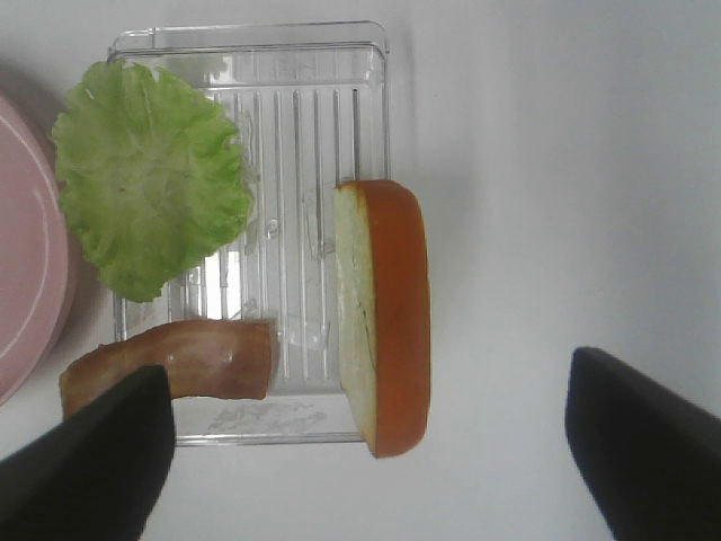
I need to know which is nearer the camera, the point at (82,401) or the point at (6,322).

The point at (82,401)

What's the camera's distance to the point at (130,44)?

0.271 meters

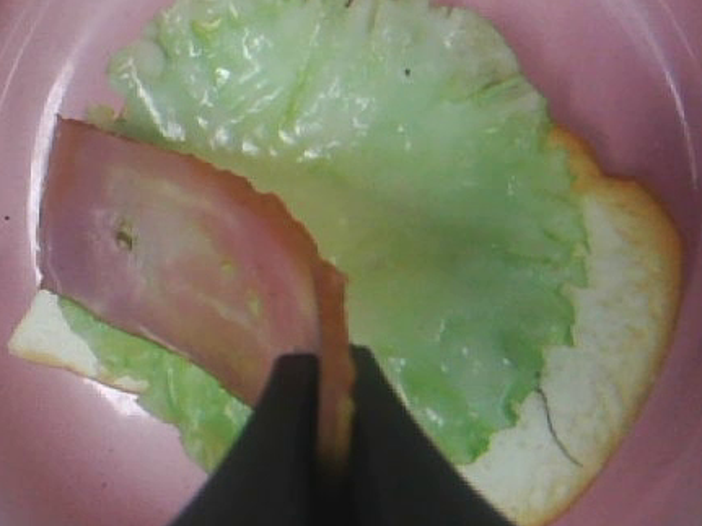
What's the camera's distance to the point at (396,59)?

0.173 meters

